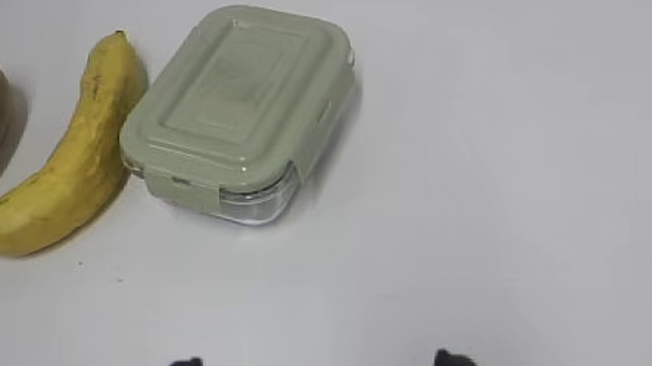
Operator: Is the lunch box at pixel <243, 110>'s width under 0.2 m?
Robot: Yes
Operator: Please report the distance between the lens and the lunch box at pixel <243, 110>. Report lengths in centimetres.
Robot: 40.5 cm
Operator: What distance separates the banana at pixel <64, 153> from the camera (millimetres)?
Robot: 423 mm
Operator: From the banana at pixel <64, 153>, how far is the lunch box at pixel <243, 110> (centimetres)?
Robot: 11.0 cm
